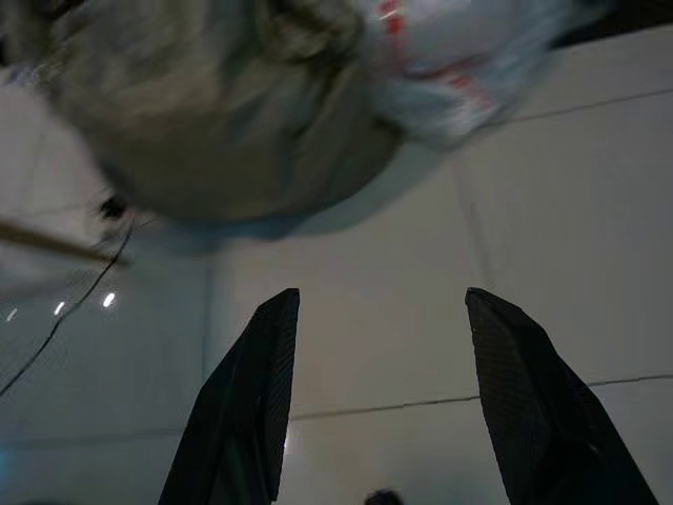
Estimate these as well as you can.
<question>Nearer to camera: the spot at pixel 159,303, or the spot at pixel 51,91?</question>
<answer>The spot at pixel 51,91.</answer>
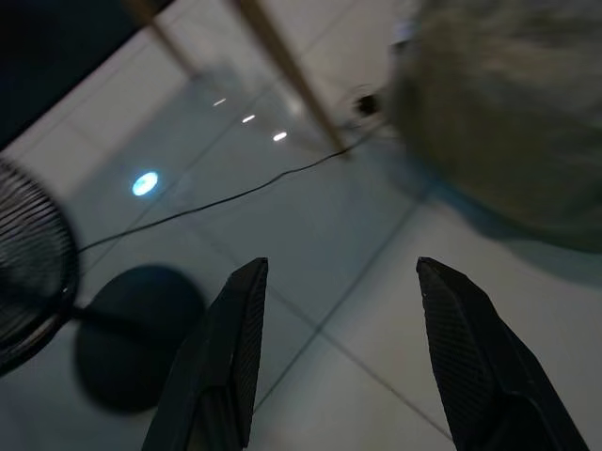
<question>Nearer to camera: the spot at pixel 3,182, or the spot at pixel 373,138?</question>
<answer>The spot at pixel 3,182.</answer>
